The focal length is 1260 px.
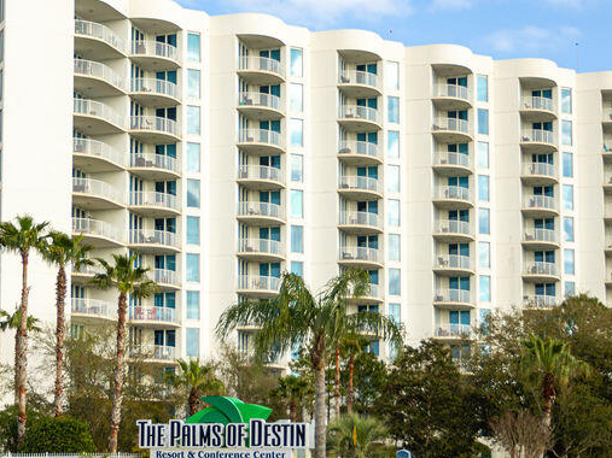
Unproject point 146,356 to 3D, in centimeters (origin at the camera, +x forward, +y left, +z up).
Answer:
(7633, 966, -771)

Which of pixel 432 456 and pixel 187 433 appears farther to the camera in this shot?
pixel 432 456

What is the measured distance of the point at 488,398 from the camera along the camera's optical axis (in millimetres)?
68810

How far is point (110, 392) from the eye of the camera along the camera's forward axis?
70840mm

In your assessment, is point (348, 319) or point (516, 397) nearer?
point (348, 319)

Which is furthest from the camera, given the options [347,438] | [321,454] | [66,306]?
[66,306]

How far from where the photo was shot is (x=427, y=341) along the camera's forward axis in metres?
73.5

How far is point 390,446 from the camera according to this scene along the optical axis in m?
69.7

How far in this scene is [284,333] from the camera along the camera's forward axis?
130ft

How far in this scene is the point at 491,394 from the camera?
68619mm

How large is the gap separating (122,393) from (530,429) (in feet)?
79.0

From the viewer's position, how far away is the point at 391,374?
236ft

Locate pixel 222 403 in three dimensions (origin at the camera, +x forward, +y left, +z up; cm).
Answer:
(4086, 270, -564)

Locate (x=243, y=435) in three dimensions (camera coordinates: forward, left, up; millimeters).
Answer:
(39624, 1971, -6482)

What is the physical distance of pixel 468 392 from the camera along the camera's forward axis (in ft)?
229

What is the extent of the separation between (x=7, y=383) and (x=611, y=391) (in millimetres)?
34251

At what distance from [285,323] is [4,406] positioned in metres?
41.1

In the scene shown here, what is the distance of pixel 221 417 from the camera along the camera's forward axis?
41066mm

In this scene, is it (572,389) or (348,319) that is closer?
(348,319)

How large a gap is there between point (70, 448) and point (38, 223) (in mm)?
23680

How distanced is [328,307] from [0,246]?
134ft

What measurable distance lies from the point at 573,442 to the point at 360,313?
3106cm

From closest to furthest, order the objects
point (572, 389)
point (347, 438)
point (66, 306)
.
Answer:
point (347, 438), point (572, 389), point (66, 306)
